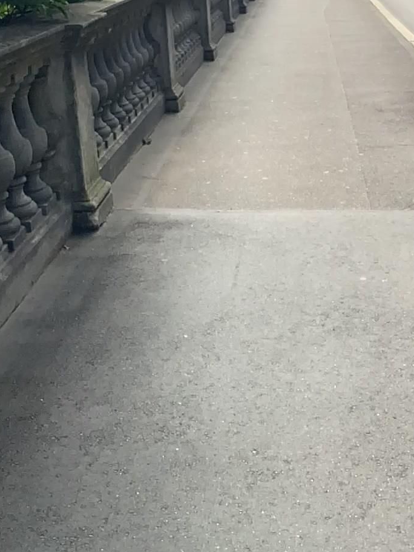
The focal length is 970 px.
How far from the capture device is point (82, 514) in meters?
2.61

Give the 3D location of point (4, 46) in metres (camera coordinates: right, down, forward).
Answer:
(-0.77, -0.87, 3.62)

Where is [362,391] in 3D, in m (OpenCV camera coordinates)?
(0.51, 0.37, 3.18)

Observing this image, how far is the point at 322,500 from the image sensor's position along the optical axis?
263 cm

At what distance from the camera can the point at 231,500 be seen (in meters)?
2.65

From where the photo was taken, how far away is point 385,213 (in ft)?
16.0

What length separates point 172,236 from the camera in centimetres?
465

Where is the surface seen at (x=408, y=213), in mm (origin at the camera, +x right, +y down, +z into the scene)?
(1025, -311, 4868)

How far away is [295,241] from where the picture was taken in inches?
179

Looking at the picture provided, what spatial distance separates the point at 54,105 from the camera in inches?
175

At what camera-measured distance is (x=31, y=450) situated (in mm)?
2900

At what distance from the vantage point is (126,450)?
9.50ft
